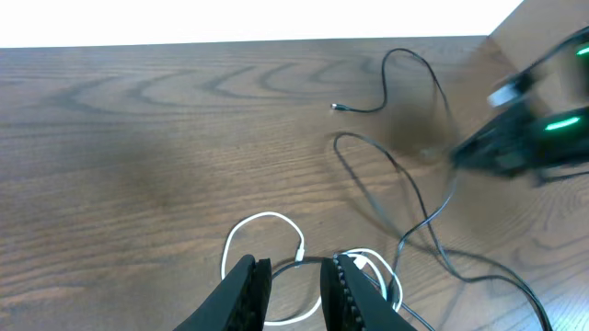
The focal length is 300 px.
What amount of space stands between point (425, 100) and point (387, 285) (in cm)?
41.8

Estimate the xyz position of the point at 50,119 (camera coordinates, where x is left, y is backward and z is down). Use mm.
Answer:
(317, -380, -60)

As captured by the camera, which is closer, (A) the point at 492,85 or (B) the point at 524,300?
(B) the point at 524,300

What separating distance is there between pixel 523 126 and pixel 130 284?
464 millimetres

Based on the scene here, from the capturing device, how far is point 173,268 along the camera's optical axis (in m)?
0.345

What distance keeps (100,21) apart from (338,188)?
0.429m

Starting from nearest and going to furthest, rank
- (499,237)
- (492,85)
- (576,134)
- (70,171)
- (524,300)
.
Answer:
(576,134)
(70,171)
(524,300)
(499,237)
(492,85)

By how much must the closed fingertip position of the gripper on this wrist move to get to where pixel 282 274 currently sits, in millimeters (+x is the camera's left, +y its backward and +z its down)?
(17, -287, 105)

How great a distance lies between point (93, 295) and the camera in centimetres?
30.9

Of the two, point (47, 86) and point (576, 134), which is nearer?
point (576, 134)

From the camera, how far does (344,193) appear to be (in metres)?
0.470

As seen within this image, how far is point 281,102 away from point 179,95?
164 millimetres

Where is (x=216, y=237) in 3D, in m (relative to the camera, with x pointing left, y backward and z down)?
(0.101, -0.376, 0.091)

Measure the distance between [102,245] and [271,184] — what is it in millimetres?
217

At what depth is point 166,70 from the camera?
1.551ft

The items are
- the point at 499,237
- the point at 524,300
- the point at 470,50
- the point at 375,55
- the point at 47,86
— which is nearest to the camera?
the point at 47,86

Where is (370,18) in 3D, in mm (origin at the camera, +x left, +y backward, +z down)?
(-160, -648, -320)

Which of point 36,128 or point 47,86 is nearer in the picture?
point 36,128

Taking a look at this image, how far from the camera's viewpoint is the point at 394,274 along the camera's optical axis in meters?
0.431

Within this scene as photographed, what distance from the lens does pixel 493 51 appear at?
871 mm

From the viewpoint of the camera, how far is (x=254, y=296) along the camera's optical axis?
0.087 m

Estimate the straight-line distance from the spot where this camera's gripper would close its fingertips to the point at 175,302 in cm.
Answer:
29.5

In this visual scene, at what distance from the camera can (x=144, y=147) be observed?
0.402 meters

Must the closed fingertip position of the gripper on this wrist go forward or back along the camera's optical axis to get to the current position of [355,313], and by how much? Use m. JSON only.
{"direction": "back", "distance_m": 0.030}

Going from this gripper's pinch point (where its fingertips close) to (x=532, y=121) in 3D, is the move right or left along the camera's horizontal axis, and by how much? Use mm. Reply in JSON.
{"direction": "right", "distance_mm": 260}

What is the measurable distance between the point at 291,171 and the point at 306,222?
82 mm

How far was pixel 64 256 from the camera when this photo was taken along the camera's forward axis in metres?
0.317
